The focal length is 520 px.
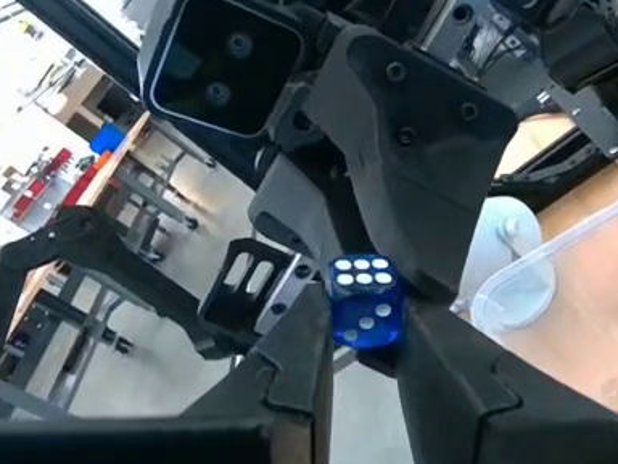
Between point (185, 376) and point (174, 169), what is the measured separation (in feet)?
8.339

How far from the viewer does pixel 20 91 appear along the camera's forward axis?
4880 millimetres

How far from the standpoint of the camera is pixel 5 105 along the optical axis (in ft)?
15.730

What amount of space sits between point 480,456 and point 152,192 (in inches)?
189.69

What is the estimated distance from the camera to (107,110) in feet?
17.373

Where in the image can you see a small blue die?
(367, 306)

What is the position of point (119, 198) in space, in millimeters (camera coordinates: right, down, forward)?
(-1683, -298, 4692)

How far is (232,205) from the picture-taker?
4.224 metres

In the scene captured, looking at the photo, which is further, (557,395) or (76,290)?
(76,290)

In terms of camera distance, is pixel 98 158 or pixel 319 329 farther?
pixel 98 158

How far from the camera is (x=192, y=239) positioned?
14.548 feet

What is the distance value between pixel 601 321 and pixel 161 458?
1.756 ft

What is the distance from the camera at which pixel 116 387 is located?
148.63 inches

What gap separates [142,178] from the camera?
4875 mm

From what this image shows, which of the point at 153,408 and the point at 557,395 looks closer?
the point at 557,395

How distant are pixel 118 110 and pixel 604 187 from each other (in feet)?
17.700

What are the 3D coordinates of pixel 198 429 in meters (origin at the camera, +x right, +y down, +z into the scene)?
(-0.008, 0.013, 0.036)

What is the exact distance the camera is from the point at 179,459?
0.036m
